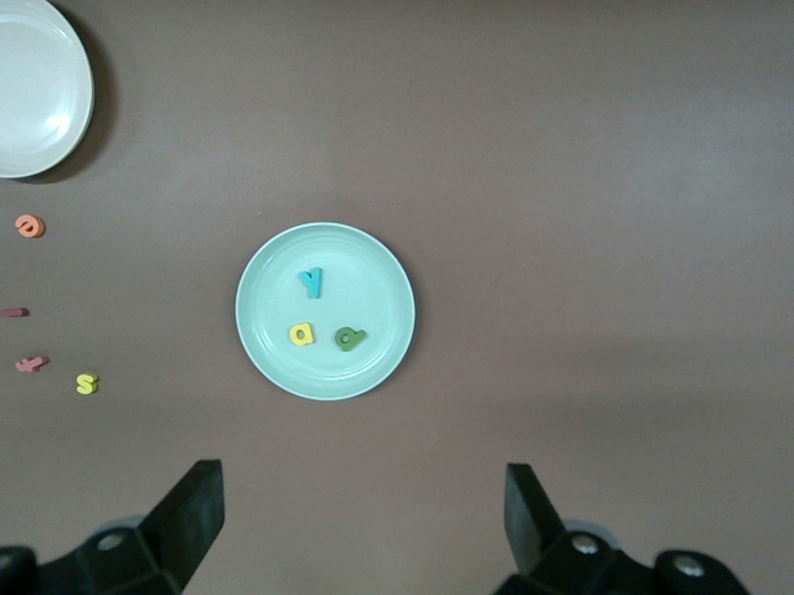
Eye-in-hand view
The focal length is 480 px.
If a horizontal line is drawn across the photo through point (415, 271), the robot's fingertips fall below it.
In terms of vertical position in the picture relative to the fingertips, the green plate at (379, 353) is further up.
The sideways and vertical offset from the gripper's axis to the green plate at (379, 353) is 1 centimetre left and 5 centimetres down.
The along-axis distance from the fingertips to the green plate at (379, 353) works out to 38 centimetres.
